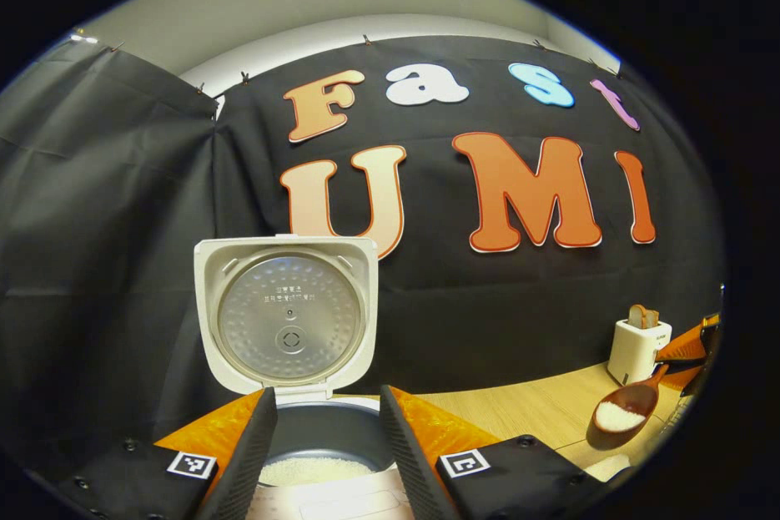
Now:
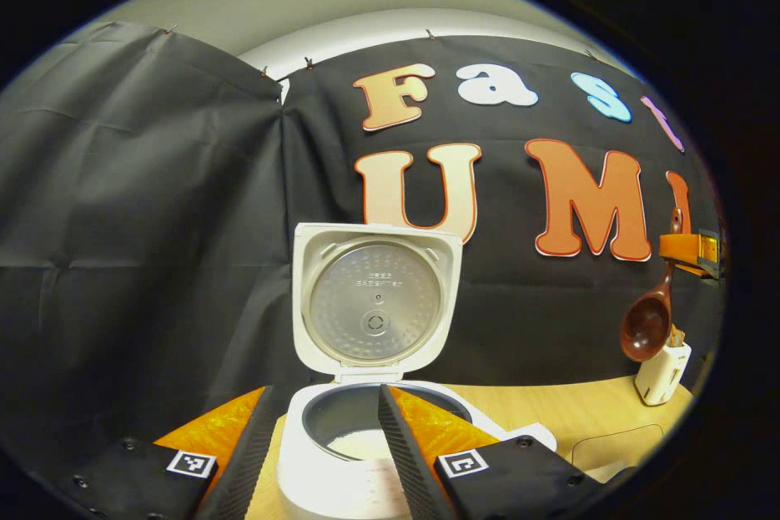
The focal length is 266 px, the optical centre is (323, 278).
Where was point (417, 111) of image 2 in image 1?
[343, 118]
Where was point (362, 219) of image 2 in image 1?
[289, 233]
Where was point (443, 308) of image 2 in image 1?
[365, 318]
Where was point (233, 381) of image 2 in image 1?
[177, 406]
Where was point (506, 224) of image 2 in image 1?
[437, 224]
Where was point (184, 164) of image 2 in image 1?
[112, 186]
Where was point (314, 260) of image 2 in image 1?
[217, 278]
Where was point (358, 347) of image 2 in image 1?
[277, 367]
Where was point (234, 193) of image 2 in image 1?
[161, 214]
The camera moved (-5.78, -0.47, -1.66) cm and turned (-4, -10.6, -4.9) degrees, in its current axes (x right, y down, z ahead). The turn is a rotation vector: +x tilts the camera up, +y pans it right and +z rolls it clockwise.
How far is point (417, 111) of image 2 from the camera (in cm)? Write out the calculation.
Match in image 1: (343, 118)
Lens distortion: too large to triangulate
Estimated depth ≈ 59.0 cm
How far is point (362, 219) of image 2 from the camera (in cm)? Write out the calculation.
Match in image 1: (289, 233)
Lens distortion: too large to triangulate
Estimated depth ≈ 72.3 cm
